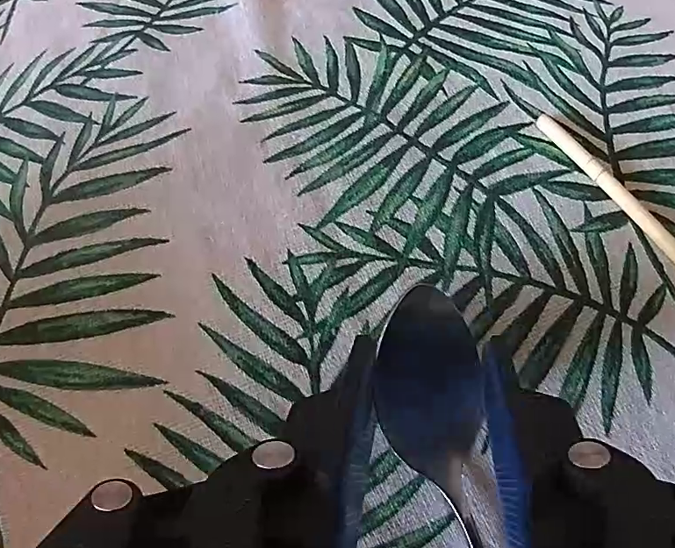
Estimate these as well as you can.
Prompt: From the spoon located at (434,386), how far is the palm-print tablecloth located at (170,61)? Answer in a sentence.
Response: The spoon located at (434,386) and the palm-print tablecloth located at (170,61) sit about 14.9 centimetres from each other.

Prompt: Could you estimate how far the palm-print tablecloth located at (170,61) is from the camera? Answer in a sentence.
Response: From where the picture was taken, the palm-print tablecloth located at (170,61) is about 18.6 centimetres away.

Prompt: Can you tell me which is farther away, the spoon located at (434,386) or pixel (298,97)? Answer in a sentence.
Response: Of the spoon located at (434,386) and pixel (298,97), the one with the larger depth is pixel (298,97).

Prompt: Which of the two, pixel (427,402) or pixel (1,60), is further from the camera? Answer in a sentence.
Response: Of pixel (427,402) and pixel (1,60), the one farther from the camera is pixel (1,60).

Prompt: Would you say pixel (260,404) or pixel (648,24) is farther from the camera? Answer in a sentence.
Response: Comparing pixel (260,404) with pixel (648,24), the object at greater depth is pixel (648,24).

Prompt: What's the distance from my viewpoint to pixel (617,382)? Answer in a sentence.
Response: The distance from the camera to pixel (617,382) is 12.8 centimetres.

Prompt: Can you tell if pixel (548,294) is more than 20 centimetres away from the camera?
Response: No.

